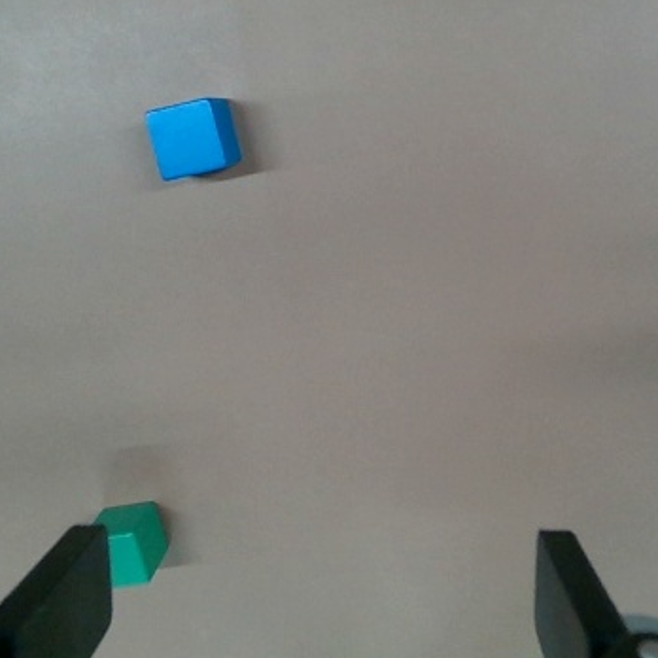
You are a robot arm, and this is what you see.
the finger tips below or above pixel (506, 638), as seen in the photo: Above.
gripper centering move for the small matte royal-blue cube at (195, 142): Left 114 millimetres / up 116 millimetres.
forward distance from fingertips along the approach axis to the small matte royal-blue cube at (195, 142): 364 millimetres.
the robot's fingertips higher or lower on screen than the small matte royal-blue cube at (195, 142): Lower.
